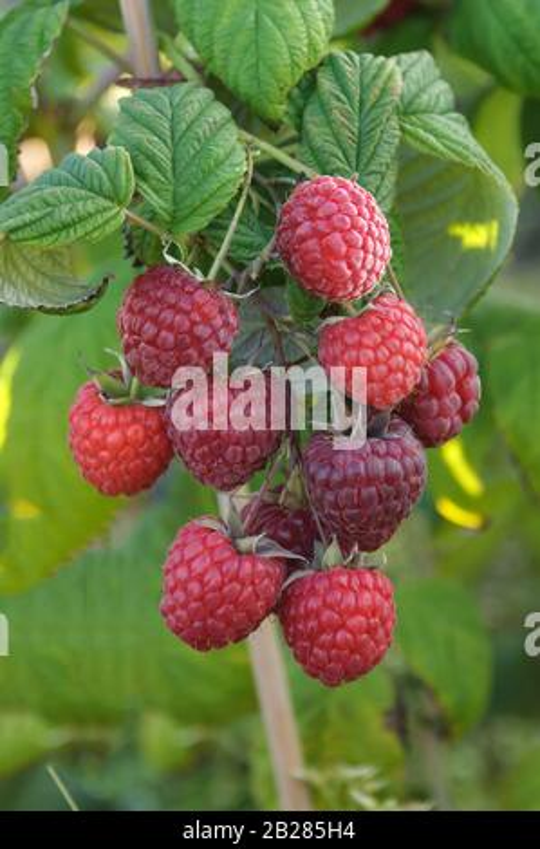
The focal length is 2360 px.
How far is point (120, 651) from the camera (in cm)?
66.0
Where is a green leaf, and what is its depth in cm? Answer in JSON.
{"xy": [446, 199], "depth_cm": 48.7}
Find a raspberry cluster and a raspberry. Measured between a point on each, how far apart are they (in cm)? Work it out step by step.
Raspberry cluster: pixel (315, 470), depth ≈ 41.2 cm
Raspberry: pixel (215, 587), depth ≈ 41.3 cm
Difference in the image plane ≈ 2.7 cm
Depth difference = 41.3 − 41.2 = 0.1 cm
Distance = √(difference in the image plane² + depth difference²) = √(2.7² + 0.1²) = 2.7 cm
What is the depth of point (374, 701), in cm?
64.0
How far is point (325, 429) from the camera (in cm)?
41.8
